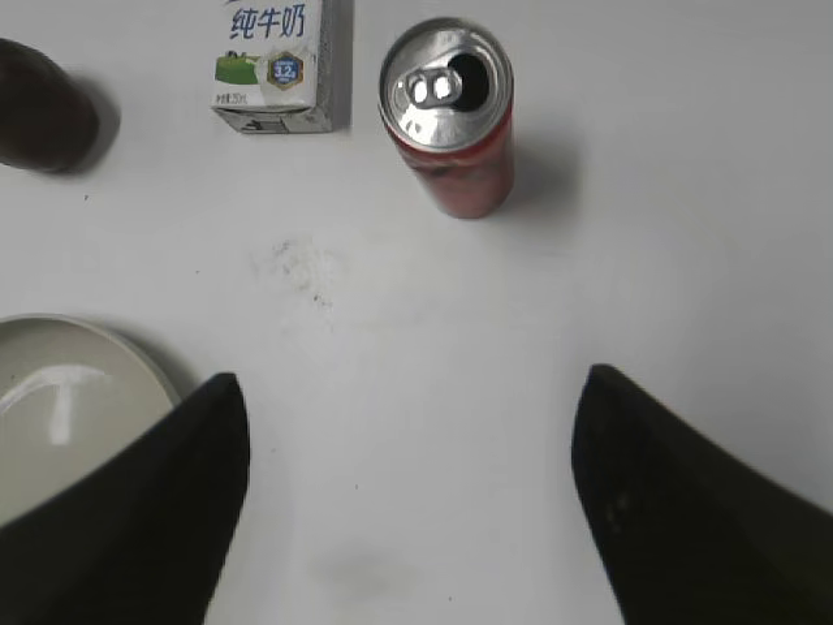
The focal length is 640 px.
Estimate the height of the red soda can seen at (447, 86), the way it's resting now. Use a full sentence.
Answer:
The red soda can seen at (447, 86) rises 14.2 cm from the table.
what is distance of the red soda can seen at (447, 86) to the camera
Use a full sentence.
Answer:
Seen from the camera, the red soda can seen at (447, 86) lies at a depth of 25.5 cm.
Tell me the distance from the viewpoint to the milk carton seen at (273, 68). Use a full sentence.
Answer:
From the lens, the milk carton seen at (273, 68) is about 37.3 cm away.
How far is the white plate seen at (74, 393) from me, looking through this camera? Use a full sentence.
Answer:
From the viewpoint of this photo, the white plate seen at (74, 393) is 41.5 cm away.
